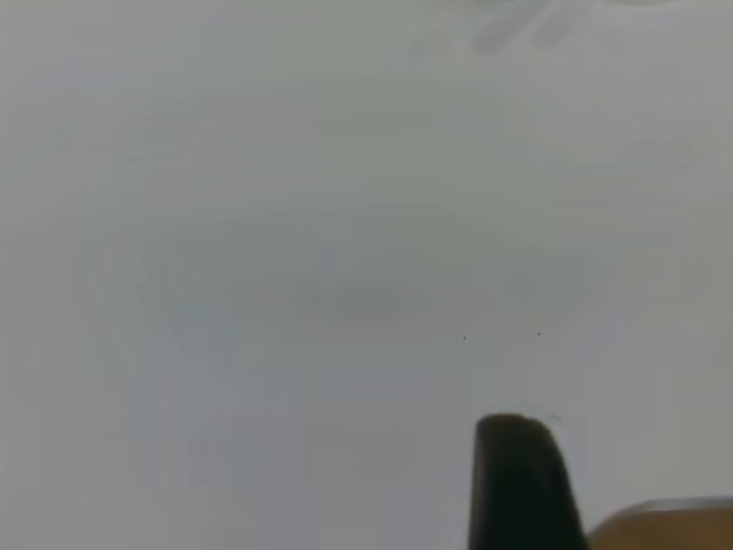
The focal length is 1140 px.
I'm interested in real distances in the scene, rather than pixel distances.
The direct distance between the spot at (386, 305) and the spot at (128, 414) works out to 11.7 centimetres.
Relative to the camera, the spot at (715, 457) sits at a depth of 46.8 centimetres.
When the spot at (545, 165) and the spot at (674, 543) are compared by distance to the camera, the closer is the spot at (545, 165).
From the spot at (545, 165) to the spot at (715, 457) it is 14.6 centimetres.
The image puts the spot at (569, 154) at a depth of 52.4 centimetres.
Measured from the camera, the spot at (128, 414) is 47.3 centimetres away.
